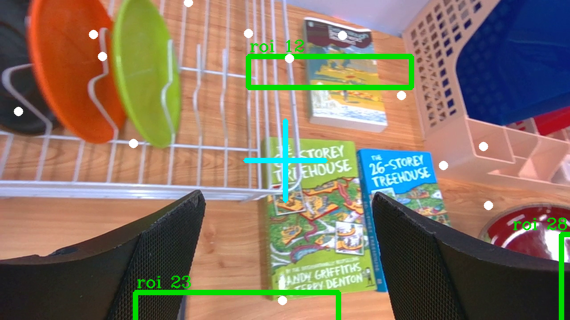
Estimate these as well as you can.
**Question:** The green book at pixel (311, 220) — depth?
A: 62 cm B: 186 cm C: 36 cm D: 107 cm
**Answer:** C

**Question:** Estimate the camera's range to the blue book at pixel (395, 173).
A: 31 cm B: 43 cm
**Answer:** B

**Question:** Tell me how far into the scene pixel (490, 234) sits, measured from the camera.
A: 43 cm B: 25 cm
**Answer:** A

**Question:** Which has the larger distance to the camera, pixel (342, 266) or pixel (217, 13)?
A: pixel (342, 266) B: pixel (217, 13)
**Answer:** B

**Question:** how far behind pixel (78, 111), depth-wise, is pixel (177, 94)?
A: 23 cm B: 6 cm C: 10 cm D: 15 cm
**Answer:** C

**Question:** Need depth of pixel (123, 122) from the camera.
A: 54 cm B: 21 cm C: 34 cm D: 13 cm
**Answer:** C

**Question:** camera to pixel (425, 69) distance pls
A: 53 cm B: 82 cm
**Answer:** A

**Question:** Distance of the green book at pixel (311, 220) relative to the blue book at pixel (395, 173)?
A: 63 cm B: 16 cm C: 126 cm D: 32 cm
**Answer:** B

